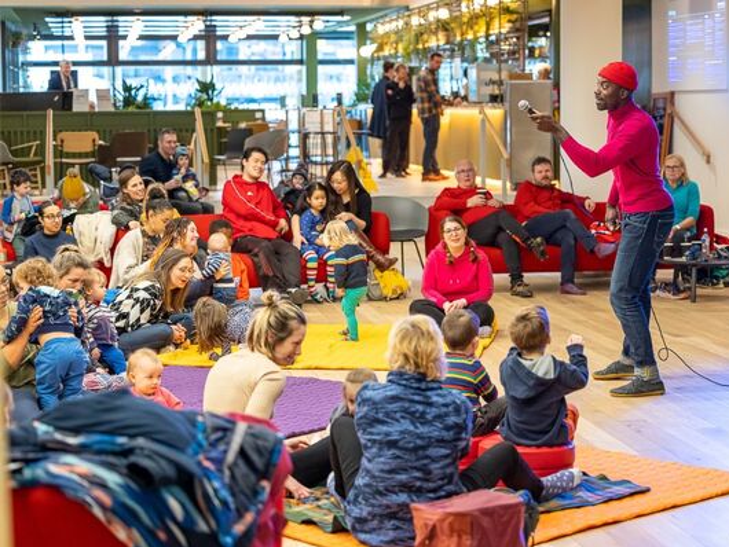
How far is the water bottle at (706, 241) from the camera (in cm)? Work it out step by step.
Endpoints: (705, 228), (706, 258)
Physical size ≈ 22.0 cm
Size in pixels = √((706 - 705)² + (258 - 228)²) = 30 px
Focal length ≈ 1420 px
Depth = focal length · physical size / size in pixels = 1420 · 22.0 / 30 = 1041.3 cm
